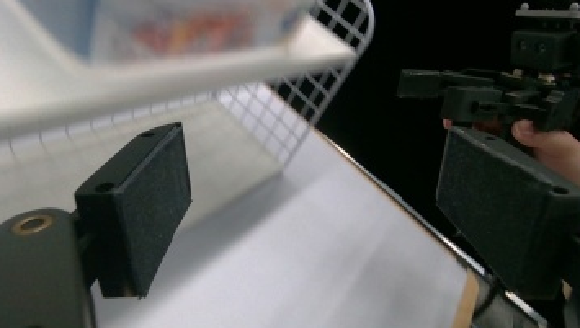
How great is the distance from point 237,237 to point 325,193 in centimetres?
17.5

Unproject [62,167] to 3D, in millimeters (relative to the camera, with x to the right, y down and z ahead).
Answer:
(-226, 3, 351)

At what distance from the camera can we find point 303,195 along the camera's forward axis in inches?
19.55

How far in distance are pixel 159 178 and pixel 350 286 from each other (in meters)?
0.376

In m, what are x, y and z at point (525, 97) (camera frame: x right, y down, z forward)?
(0.171, -0.049, 0.254)

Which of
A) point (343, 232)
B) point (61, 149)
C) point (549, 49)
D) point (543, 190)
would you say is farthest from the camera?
point (343, 232)

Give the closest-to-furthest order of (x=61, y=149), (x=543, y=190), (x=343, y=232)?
(x=543, y=190), (x=61, y=149), (x=343, y=232)

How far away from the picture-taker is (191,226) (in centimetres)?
37.5

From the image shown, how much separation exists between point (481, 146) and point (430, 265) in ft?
1.588

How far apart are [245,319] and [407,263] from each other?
26.7 centimetres

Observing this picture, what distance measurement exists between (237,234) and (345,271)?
0.142 metres

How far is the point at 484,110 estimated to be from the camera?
25.6 centimetres

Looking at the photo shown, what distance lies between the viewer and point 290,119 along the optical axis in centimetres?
62.1

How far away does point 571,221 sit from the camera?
0.240ft

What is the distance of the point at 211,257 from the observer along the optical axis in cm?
36.1

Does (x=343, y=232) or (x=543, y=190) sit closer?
(x=543, y=190)

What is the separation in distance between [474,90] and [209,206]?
0.285 metres

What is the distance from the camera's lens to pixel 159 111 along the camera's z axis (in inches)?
18.65

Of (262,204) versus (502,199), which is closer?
(502,199)

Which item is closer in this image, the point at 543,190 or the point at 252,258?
the point at 543,190

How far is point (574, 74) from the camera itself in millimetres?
277

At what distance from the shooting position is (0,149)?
0.332 m

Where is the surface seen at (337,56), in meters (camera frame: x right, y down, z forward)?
(0.051, -0.117, 0.381)
